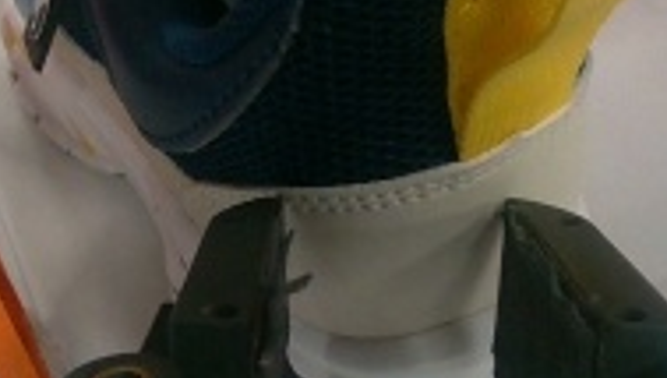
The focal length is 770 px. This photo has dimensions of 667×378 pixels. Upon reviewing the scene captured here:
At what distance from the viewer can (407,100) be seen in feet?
0.30

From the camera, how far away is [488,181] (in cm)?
10.3

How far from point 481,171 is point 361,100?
0.02 metres

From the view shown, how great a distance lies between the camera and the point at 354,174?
0.325 ft

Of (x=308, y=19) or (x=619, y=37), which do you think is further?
(x=619, y=37)

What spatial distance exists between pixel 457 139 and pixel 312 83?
20mm

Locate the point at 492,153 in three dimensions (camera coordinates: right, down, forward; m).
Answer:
(0.021, -0.004, 0.101)

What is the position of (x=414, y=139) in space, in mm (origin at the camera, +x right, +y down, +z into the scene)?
(10, -6, 96)

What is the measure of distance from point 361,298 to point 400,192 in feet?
0.06

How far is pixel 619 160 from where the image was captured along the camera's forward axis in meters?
0.20

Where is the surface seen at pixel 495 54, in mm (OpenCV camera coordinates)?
(18, -15, 88)

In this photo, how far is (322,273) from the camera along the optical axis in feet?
0.36

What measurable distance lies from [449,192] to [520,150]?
0.01 meters

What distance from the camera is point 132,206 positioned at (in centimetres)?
19.5

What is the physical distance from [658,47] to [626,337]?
0.18 meters

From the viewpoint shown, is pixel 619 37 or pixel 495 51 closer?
pixel 495 51

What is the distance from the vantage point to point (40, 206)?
196mm

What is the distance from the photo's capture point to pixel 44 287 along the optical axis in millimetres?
181

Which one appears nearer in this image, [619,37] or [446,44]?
[446,44]

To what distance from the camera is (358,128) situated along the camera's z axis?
95mm
